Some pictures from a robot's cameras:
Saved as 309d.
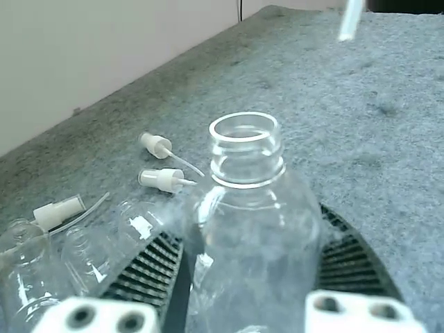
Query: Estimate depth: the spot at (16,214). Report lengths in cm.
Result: From the lens, the spot at (16,214) is about 32.1 cm away.
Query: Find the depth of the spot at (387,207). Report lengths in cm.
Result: From the look of it, the spot at (387,207) is 24.1 cm from the camera.
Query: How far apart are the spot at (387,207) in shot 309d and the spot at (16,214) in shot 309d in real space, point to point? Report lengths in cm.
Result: A string stretched from the spot at (387,207) in shot 309d to the spot at (16,214) in shot 309d would measure 34.6 cm.
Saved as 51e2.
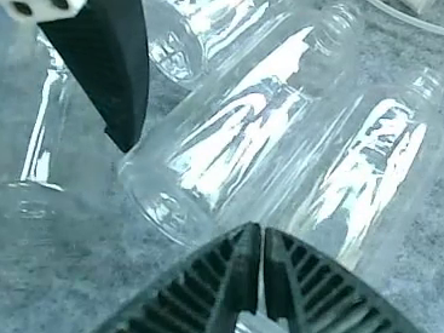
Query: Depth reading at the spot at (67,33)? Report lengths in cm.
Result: The spot at (67,33) is at a depth of 14.1 cm.
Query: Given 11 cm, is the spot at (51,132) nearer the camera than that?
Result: No
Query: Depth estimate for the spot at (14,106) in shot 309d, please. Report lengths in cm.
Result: The spot at (14,106) in shot 309d sits 41.0 cm from the camera.
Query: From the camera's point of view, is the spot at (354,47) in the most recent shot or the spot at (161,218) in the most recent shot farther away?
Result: Of the spot at (161,218) in the most recent shot and the spot at (354,47) in the most recent shot, the more distant from the viewpoint is the spot at (354,47) in the most recent shot.
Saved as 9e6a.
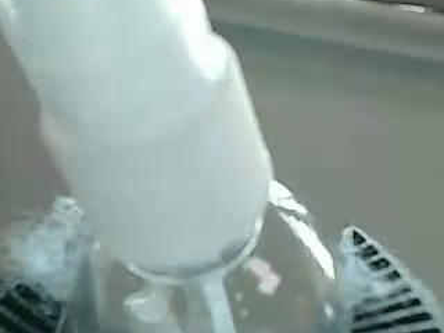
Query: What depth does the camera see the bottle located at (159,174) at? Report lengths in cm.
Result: The distance from the camera to the bottle located at (159,174) comes out to 8.7 cm.
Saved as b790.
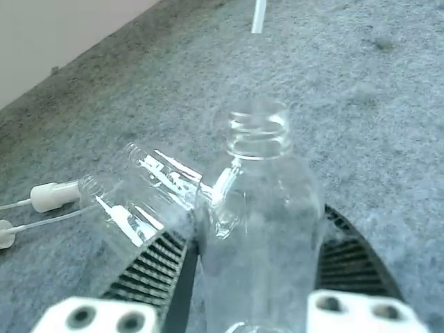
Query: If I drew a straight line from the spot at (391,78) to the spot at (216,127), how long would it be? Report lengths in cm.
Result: The direct distance between the spot at (391,78) and the spot at (216,127) works out to 16.0 cm.
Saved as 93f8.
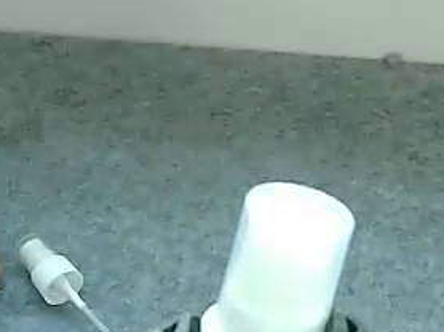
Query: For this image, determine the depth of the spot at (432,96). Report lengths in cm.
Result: From where the picture was taken, the spot at (432,96) is about 48.6 cm away.
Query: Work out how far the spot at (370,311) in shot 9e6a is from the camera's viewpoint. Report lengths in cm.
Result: Relative to the camera, the spot at (370,311) in shot 9e6a sits at a depth of 9.6 cm.
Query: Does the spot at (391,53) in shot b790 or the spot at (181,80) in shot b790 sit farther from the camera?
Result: Comparing the spot at (391,53) in shot b790 with the spot at (181,80) in shot b790, the object at greater depth is the spot at (181,80) in shot b790.
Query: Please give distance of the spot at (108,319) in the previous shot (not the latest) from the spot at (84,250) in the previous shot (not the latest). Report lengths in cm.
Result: The straight-line distance between the spot at (108,319) in the previous shot (not the latest) and the spot at (84,250) in the previous shot (not the latest) is 18.0 cm.
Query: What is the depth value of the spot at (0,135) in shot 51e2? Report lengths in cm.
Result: The depth of the spot at (0,135) in shot 51e2 is 21.0 cm.
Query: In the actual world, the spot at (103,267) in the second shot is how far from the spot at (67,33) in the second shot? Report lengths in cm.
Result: As the crow flies, the spot at (103,267) in the second shot to the spot at (67,33) in the second shot is 7.7 cm.
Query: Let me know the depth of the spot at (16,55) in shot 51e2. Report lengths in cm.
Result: Measured from the camera, the spot at (16,55) in shot 51e2 is 22.9 cm away.
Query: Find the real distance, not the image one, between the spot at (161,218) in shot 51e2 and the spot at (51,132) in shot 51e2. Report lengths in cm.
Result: The actual distance between the spot at (161,218) in shot 51e2 and the spot at (51,132) in shot 51e2 is close to 5.6 cm.
